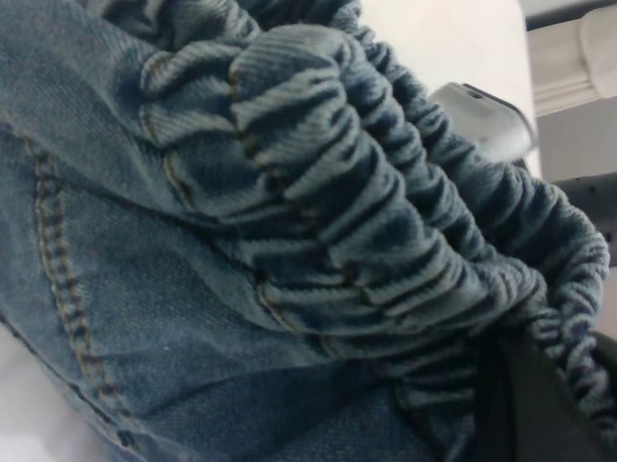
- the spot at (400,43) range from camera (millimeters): 579
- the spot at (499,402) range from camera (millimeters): 94
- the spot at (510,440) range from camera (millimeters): 84
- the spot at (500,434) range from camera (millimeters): 86
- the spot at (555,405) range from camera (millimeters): 92
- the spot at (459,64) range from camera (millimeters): 671
